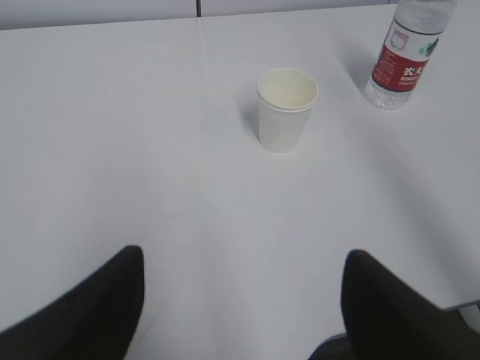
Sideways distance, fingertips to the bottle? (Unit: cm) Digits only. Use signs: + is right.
18.7
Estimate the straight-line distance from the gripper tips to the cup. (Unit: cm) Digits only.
28.6
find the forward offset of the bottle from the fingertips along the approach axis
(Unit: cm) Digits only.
34.7
